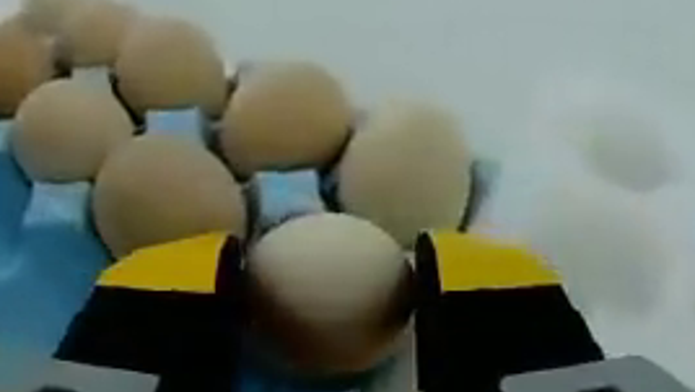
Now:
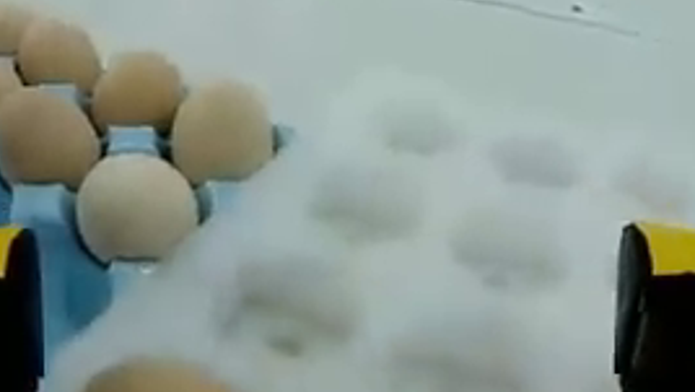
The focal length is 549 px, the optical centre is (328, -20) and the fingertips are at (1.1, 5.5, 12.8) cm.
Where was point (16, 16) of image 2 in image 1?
[112, 14]
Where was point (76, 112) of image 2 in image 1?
[205, 155]
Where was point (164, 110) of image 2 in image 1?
[327, 143]
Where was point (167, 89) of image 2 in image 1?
[329, 115]
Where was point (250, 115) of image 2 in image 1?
[448, 150]
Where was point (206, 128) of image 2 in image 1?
[391, 173]
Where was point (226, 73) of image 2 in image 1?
[402, 87]
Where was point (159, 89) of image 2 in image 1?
[318, 115]
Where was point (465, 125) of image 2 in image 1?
[680, 145]
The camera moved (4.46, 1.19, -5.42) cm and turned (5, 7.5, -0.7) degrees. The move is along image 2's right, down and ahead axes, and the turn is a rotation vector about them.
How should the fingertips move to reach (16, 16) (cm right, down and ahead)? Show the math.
In image 1: (112, 14)
Lens distortion: too large to triangulate
Depth ≈ 25.5 cm
Right of the camera ≈ -16.4 cm
Down from the camera ≈ 1.9 cm
From the fingertips = (right, down, depth) - fingertips = (-16.4, 1.9, 25.5) - (1.1, 5.5, 12.8) = (-17.5, -3.6, 12.7) cm
Between the fingers? no
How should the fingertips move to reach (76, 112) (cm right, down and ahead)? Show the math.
In image 1: (205, 155)
Lens distortion: large, but it has little effect on this depth
With the camera's turn undone = (205, 155) rotated by (-5, -7.5, 0.7) degrees = (119, 216)
Shift in y = 216 - 112 = 104 px
Pixels from centre = 216 - (-20) = 236 px
Depth = (focal length × move down - pixels from centre × move ahead) / shift = (549 × 1.19 - 236 × (-5.42)) / 104 = (653.31 - (-1279.12)) / 104 = 1932.43 / 104 = 18.6 cm
Right of the camera ≈ -9.4 cm
Down from the camera ≈ 5.0 cm
From the fingertips = (right, down, depth) - fingertips = (-9.4, 5.0, 18.6) - (1.1, 5.5, 12.8) = (-10.5, -0.5, 5.8) cm
Between the fingers? no
